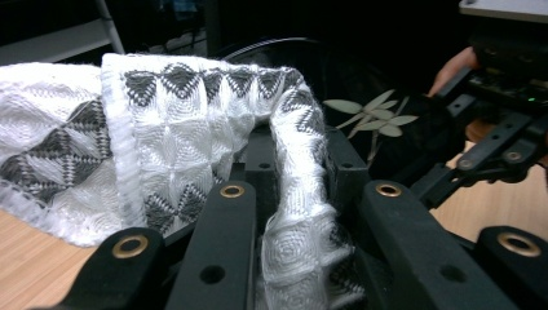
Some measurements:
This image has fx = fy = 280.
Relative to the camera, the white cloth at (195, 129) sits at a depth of 9.1 cm.
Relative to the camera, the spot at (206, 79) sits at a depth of 9.3 cm.
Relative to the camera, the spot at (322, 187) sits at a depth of 8.7 cm.
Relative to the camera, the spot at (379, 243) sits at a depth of 6.5 cm.
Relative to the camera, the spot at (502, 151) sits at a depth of 16.0 cm.
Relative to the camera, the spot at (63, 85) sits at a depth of 8.0 cm.
